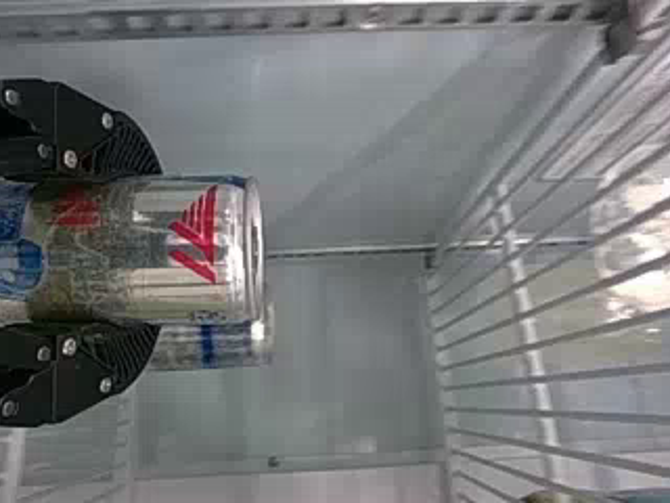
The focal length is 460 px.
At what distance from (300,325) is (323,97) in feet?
0.875

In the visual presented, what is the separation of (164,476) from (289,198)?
0.270m

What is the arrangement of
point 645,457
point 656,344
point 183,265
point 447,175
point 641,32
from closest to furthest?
point 183,265 < point 641,32 < point 447,175 < point 645,457 < point 656,344

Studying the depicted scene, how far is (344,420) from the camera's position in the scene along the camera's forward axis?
1.360ft

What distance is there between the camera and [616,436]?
17.06 inches

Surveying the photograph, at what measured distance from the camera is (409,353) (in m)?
0.435

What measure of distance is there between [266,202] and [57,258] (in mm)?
188

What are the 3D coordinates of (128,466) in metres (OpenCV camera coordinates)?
(-0.176, 0.184, 0.377)

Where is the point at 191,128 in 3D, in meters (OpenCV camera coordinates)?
(-0.073, -0.062, 0.226)

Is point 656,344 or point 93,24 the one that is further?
point 656,344

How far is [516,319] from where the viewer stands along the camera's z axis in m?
0.261

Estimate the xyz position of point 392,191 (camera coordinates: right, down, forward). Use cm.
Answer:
(3.9, -4.1, 31.7)

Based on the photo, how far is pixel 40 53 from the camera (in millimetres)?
168

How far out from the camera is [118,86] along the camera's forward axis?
0.190 metres

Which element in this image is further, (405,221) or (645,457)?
(645,457)

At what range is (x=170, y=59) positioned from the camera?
0.178 meters

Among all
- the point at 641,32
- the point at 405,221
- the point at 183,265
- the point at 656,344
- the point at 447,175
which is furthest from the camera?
the point at 656,344

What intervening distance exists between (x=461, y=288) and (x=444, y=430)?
125 millimetres

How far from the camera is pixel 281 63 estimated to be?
7.33 inches

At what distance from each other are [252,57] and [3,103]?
0.098 meters

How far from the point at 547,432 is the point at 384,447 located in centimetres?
20.2

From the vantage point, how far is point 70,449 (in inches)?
12.83

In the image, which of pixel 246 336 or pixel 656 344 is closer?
pixel 246 336
